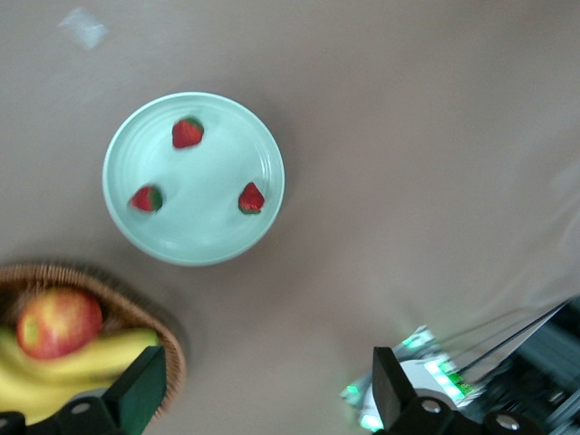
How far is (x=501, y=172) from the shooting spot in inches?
22.26

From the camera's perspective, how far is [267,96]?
1.360 ft

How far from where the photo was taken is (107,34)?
347 millimetres

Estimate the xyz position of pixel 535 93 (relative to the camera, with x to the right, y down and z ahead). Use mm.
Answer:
(373, -196, 535)

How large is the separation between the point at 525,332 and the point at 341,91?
641 millimetres

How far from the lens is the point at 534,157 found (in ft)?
1.892

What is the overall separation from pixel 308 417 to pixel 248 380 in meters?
0.153

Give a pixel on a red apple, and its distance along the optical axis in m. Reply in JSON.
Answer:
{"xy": [59, 321], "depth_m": 0.357}

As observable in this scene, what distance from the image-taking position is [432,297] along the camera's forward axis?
1.998 ft

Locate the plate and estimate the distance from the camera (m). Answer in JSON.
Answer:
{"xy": [205, 231], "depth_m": 0.437}

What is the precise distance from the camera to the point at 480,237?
1.961 feet

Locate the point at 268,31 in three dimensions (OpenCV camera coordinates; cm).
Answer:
(-2.7, -21.3, 39.1)

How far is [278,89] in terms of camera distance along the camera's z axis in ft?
1.363

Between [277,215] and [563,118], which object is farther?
[563,118]

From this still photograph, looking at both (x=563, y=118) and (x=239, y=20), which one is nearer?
(x=239, y=20)

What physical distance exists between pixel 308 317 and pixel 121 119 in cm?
37.1

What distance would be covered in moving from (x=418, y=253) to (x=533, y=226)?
24.4 centimetres

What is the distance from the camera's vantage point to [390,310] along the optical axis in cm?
58.8

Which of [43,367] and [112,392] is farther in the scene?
[43,367]

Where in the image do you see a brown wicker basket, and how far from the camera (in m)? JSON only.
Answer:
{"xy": [146, 312], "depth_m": 0.431}
